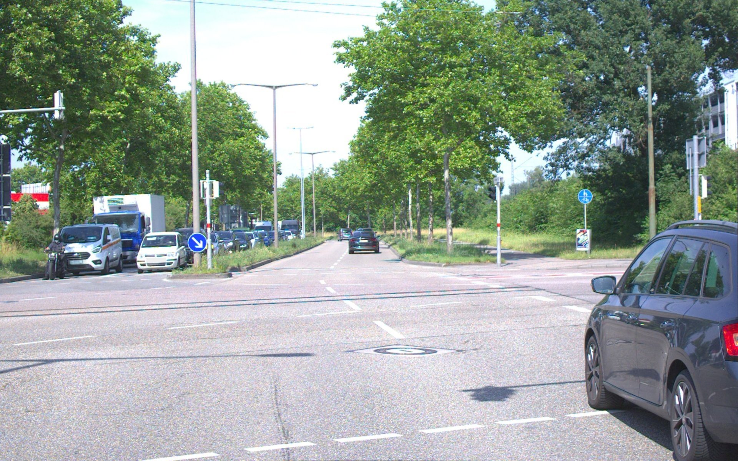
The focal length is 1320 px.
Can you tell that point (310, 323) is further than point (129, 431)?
Yes

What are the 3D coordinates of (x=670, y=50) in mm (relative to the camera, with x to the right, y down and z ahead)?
(13856, -7952, 60097)

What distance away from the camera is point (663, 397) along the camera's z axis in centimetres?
879

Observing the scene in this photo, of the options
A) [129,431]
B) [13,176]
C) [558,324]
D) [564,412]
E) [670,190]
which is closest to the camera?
[129,431]

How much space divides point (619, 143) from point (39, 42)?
96.5 feet

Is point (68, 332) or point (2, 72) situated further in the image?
point (2, 72)

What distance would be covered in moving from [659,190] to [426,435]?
56.5 meters

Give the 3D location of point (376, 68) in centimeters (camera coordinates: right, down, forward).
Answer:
(42, -683, 5750)

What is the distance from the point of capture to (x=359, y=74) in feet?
200

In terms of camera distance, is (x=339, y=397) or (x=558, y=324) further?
(x=558, y=324)

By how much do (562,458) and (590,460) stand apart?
213 millimetres

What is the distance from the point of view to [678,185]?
2359 inches

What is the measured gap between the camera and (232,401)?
10.9 metres

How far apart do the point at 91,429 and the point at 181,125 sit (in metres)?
66.0

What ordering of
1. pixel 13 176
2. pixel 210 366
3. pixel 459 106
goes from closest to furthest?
1. pixel 210 366
2. pixel 13 176
3. pixel 459 106

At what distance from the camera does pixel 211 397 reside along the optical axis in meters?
11.1

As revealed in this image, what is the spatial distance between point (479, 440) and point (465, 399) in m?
2.08

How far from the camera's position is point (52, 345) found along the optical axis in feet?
52.1

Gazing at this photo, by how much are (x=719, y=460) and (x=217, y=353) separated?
828cm

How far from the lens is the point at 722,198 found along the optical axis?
2289 inches

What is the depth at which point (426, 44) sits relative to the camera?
55526mm

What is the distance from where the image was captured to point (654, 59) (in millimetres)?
60192

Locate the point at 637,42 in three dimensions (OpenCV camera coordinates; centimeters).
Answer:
(1242, -833, 6039)
